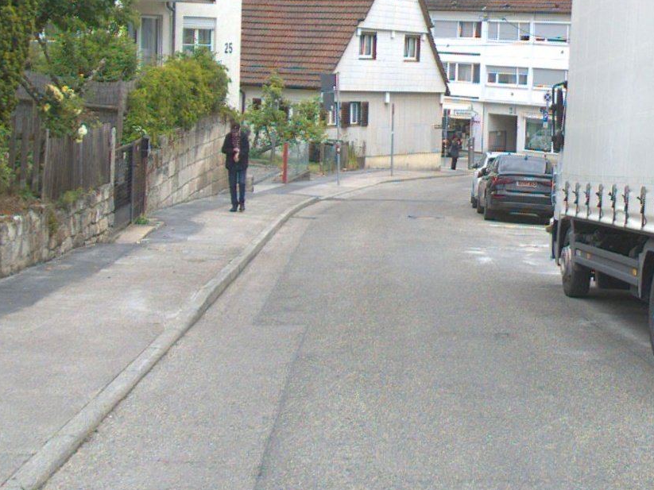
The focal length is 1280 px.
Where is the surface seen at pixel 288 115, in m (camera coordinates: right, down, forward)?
(-1.54, -5.08, 53.10)

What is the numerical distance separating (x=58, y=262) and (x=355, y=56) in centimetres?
4299

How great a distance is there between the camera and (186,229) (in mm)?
20927

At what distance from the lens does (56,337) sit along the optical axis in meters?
10.0

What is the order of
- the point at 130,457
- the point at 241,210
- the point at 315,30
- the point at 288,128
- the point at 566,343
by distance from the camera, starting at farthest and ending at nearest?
the point at 315,30 → the point at 288,128 → the point at 241,210 → the point at 566,343 → the point at 130,457

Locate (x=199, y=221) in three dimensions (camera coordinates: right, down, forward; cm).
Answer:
(-214, -39, 2233)

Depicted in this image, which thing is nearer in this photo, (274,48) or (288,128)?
(288,128)

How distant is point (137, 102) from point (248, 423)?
15.9 meters

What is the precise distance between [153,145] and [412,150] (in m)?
38.1

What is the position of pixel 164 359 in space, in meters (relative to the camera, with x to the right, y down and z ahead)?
(-1.15, 0.78, 9.51)

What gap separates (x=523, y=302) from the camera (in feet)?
42.9

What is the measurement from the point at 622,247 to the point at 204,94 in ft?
53.9

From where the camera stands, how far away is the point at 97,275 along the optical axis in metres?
14.1

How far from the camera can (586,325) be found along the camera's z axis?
11.5m

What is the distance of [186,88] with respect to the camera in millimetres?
26154

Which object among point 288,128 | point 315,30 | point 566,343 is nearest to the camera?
point 566,343

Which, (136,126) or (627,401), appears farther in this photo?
(136,126)

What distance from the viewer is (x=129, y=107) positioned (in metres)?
22.8

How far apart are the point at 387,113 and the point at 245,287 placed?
45.8m

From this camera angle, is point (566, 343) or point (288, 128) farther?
point (288, 128)

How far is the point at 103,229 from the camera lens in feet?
59.3

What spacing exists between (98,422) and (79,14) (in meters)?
9.26

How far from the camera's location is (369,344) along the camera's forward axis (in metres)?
10.3
